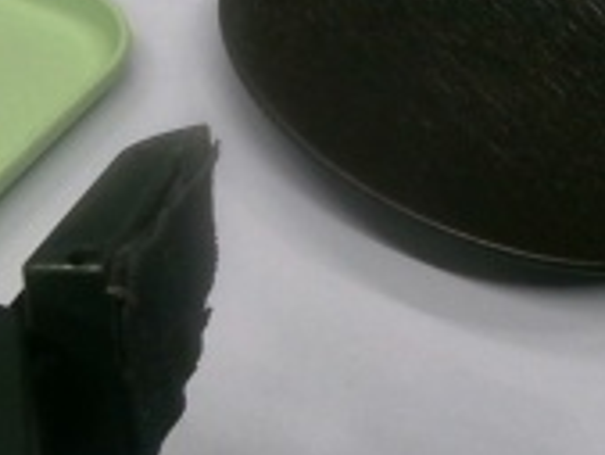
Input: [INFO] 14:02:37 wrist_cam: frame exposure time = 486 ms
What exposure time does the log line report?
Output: 486 ms
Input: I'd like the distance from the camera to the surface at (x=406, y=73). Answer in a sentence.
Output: I'd say 27.1 cm.
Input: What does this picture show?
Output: It shows a worn dark gripper finger above a white surface, with part of a large round black object at the upper right and the corner of a light green tray or plate at the upper left.
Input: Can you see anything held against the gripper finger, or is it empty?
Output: It looks empty
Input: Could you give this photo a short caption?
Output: A dark gripper finger over a white surface with a black round object and a green tray.
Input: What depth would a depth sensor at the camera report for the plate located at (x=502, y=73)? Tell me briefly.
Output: Approximately 28.1 cm.
